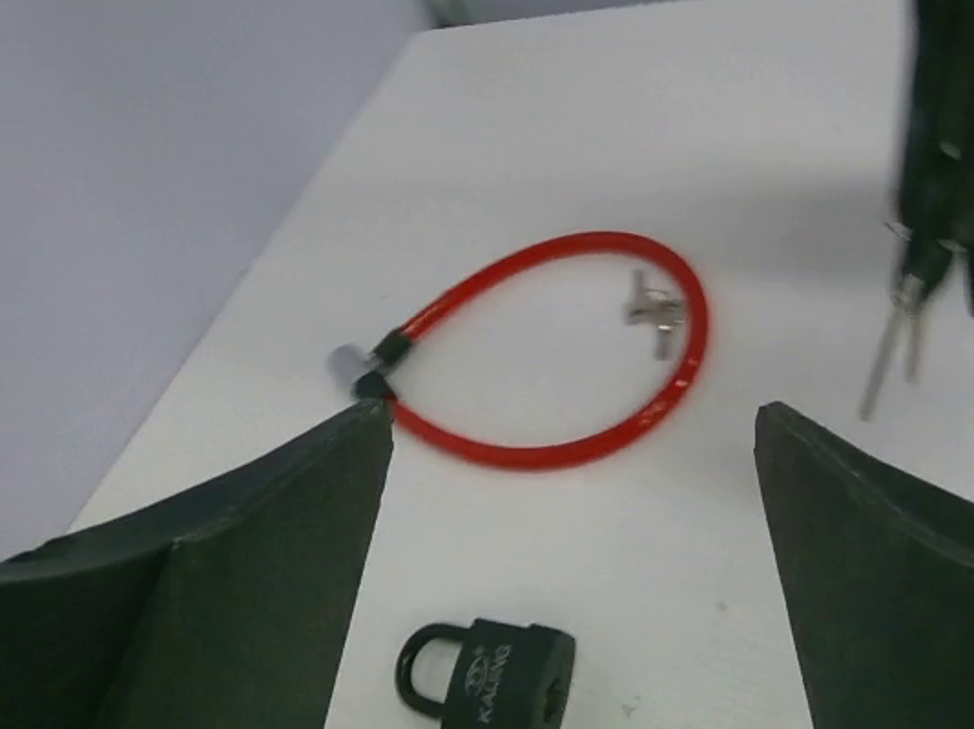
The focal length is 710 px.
The black padlock: nearer than 4 inches to the end effector's fingertips?
No.
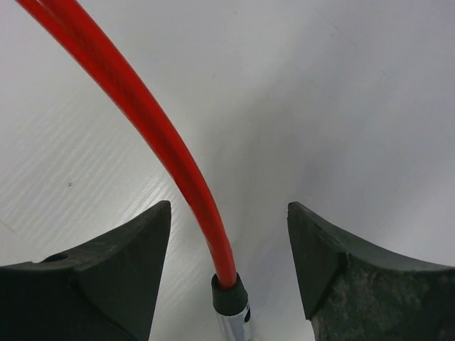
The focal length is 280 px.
The black end cap at pixel (231, 300): nearer than 1 inch to the end effector's fingertips?
No.
